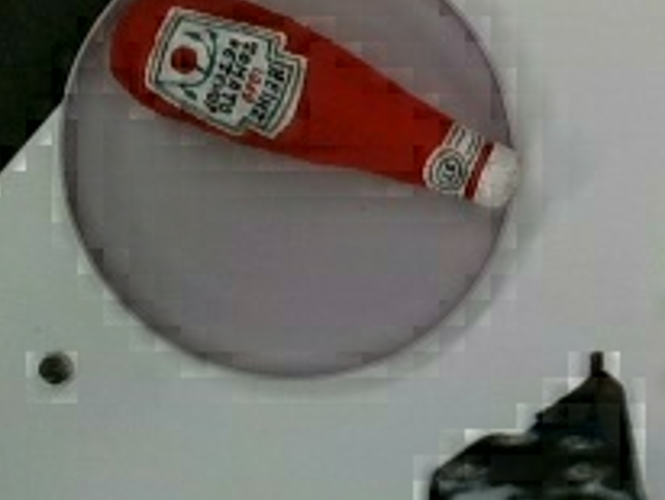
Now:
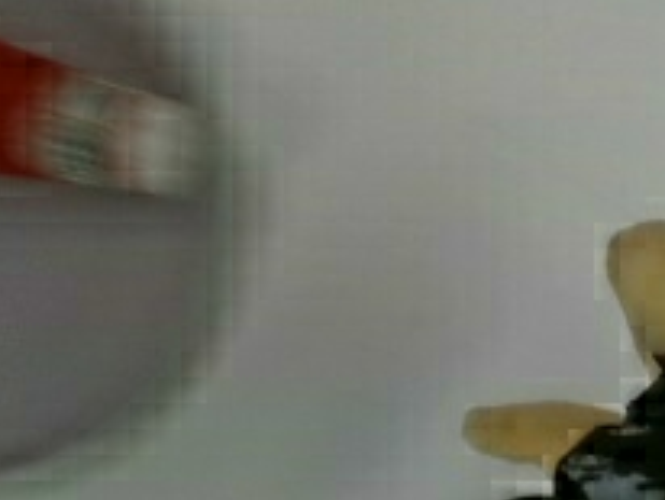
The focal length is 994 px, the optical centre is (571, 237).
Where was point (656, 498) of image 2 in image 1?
on the gripper
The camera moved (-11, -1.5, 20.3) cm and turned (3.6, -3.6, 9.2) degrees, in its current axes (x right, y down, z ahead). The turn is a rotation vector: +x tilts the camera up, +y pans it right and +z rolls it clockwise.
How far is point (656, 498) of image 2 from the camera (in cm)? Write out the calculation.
Match in image 1: it moves with the camera, so can't triangulate
Estimated depth ≈ 11.5 cm
